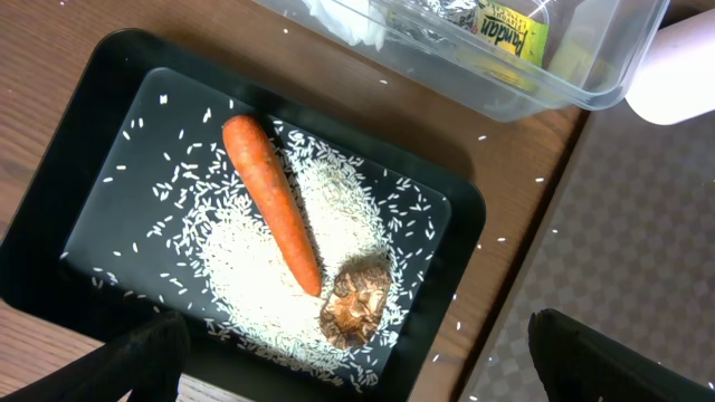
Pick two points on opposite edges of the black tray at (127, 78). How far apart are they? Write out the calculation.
Real size ≈ 27.7 cm
Opposite edges: (46, 154), (436, 330)
Apparent size = √((436 − 46)² + (330 − 154)²) = 428 px
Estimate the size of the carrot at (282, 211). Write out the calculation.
Real size ≈ 12.8 cm
Opposite edges: (232, 119), (321, 283)
Apparent size = √((321 − 232)² + (283 − 119)²) = 187 px
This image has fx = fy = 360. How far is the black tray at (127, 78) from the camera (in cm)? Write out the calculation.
Depth = focal length × real size ÷ apparent size = 360 × 27.7 ÷ 428 = 23.3 cm
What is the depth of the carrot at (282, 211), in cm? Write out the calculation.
Depth = focal length × real size ÷ apparent size = 360 × 12.8 ÷ 187 = 24.6 cm
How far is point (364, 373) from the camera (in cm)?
27.5
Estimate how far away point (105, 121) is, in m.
0.245
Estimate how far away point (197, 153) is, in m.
0.261
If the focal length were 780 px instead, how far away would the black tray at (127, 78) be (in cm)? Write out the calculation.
Depth = focal length × real size ÷ apparent size = 780 × 27.7 ÷ 428 = 50.5 cm
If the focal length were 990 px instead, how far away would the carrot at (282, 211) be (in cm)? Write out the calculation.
Depth = focal length × real size ÷ apparent size = 990 × 12.8 ÷ 187 = 67.8 cm
